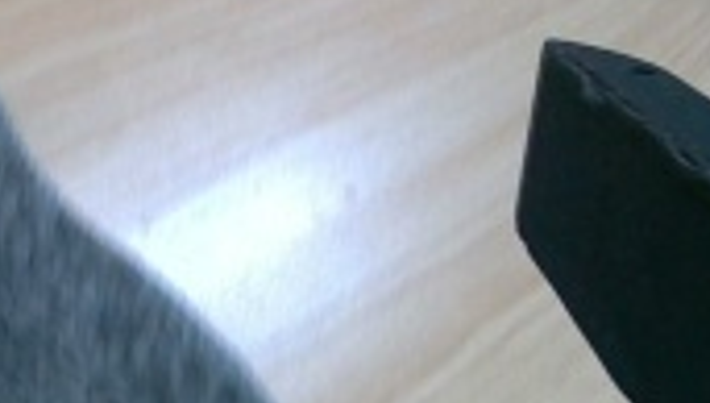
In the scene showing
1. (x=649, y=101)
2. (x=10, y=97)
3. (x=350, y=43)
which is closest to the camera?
(x=649, y=101)

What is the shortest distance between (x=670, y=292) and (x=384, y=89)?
0.18 metres

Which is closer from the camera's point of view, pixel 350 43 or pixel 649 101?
pixel 649 101

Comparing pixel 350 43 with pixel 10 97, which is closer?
pixel 10 97

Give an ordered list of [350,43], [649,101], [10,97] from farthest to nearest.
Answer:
[350,43] > [10,97] > [649,101]

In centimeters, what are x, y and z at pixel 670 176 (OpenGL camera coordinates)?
(2.7, 0.3, -8.7)

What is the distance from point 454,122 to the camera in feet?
0.87

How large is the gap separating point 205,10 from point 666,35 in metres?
0.16

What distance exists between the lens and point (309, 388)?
20.3 centimetres

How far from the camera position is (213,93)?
237 millimetres

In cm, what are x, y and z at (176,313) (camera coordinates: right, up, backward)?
(-3.7, -2.3, -18.5)

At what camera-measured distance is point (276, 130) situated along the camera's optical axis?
9.40 inches

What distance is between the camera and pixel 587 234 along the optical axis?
100 mm

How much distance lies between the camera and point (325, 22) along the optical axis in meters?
0.27

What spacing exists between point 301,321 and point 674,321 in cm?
13.1

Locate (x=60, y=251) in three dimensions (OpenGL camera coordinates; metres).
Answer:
(-0.062, -0.011, -0.183)

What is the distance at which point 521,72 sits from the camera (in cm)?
28.9

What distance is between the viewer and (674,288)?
87mm

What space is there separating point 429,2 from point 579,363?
0.12 metres

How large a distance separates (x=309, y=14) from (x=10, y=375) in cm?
14.6

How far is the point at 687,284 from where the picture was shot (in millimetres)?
86
